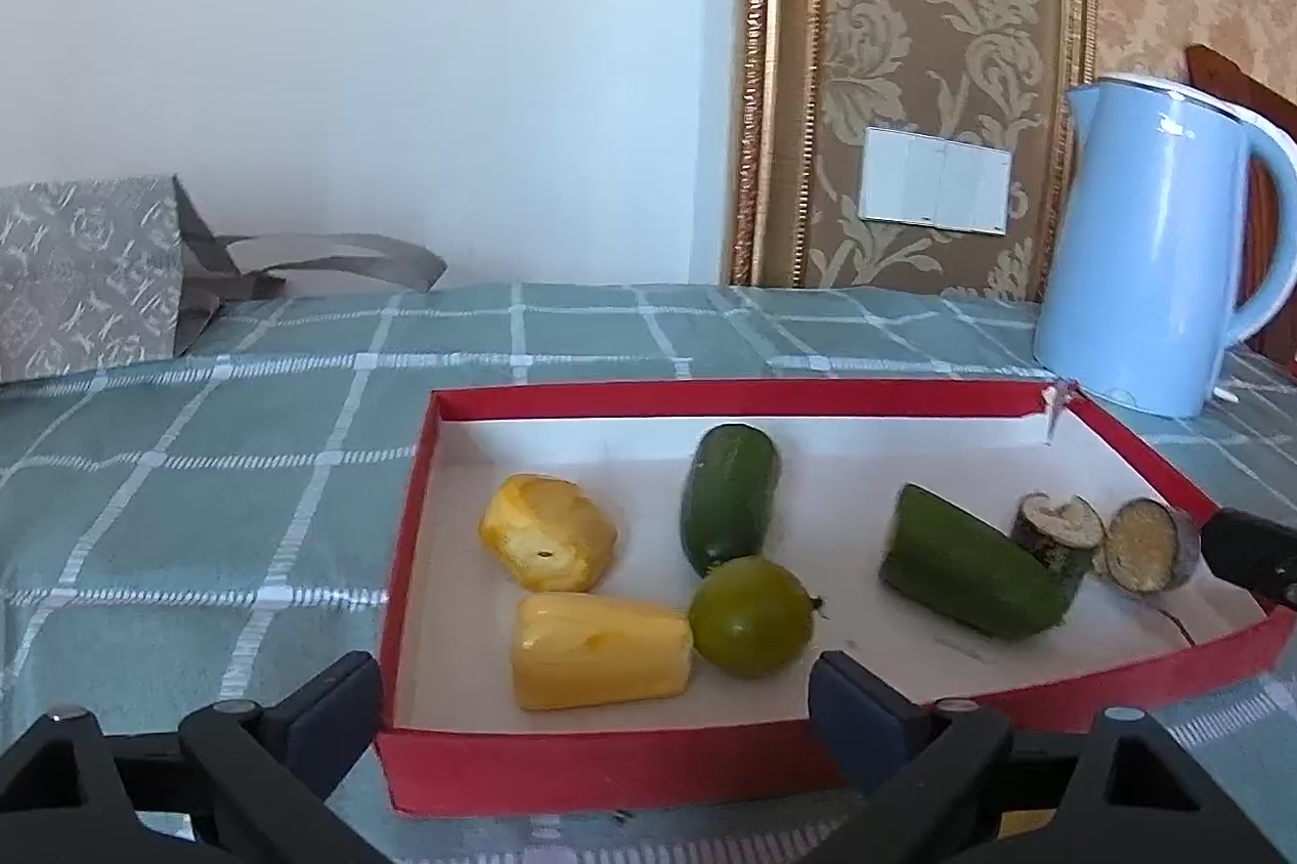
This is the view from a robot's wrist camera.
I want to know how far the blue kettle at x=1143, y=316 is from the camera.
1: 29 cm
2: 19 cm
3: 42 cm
3: 42 cm
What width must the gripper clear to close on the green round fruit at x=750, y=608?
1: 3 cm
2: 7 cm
1: 3 cm
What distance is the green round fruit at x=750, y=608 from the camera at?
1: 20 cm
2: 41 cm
1: 20 cm
